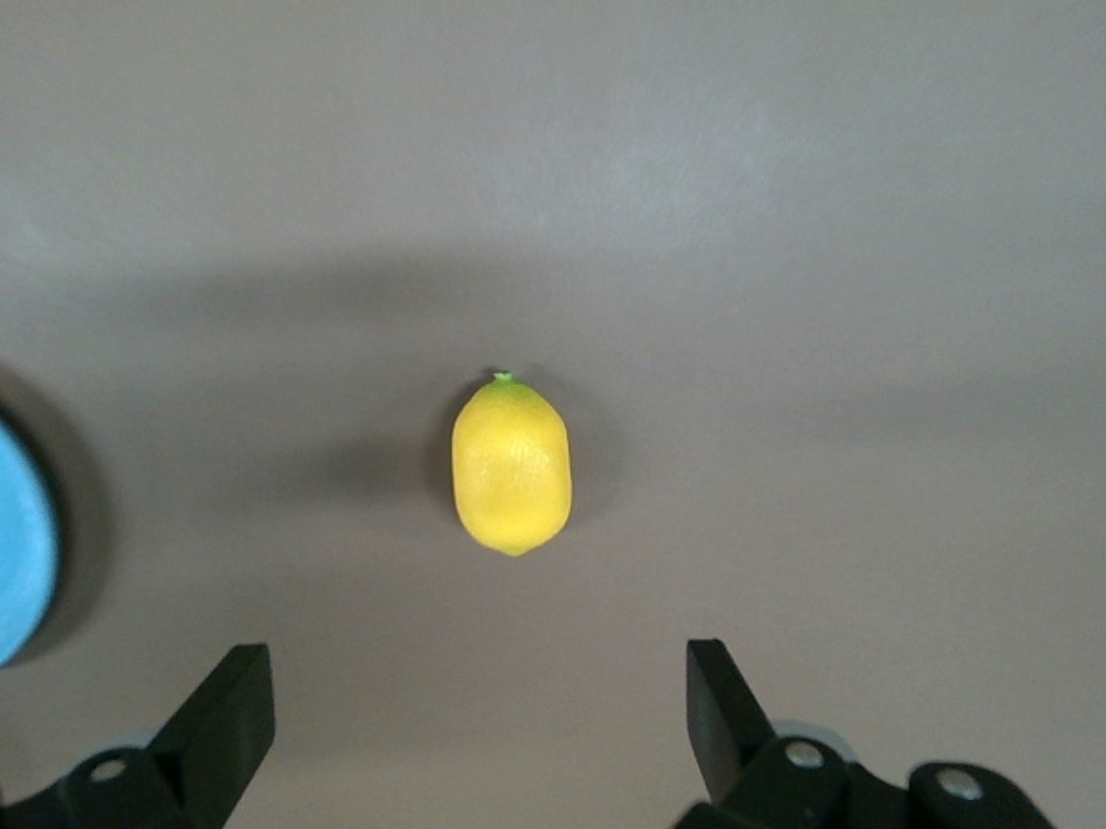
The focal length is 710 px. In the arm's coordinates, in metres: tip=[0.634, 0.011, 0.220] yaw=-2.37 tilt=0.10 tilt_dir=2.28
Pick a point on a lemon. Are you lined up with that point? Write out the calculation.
Lemon: pixel (512, 456)
Where the gripper would land: (503, 444)
Error right in the image ~ 0.005 m
Error up in the image ~ -0.005 m
Image right, in the arm's axes = (cos(yaw), sin(yaw)) = (cos(-2.37), sin(-2.37)) = (-0.717, -0.697)
Image up, in the arm's axes = (-sin(yaw), cos(yaw)) = (0.697, -0.717)
Move = error right * image right + error up * image up = 0.005 * (-0.717, -0.697) + (-0.005) * (0.697, -0.717) = (-0.007, 0.000) m
New position = tip + move = (0.634, 0.011) + (-0.007, 0.000) = (0.627, 0.011) m
Length of the move = sqrt((-0.007)**2 + 0.000**2) = 0.007 m
Lined up (within 0.02 m)? 0.007 < 0.02, so yes
